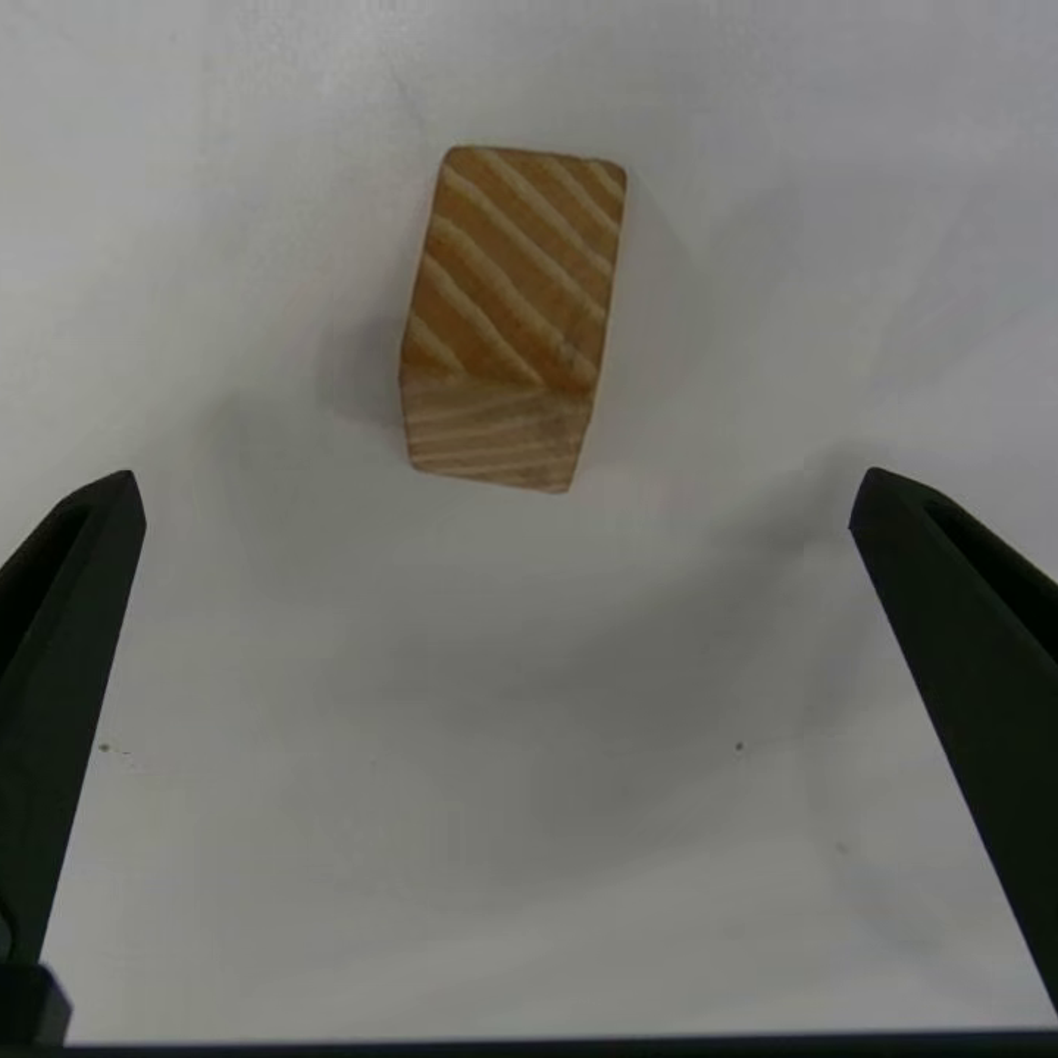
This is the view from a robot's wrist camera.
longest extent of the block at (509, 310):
48 mm
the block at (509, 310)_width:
25 mm
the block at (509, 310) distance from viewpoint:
122 mm
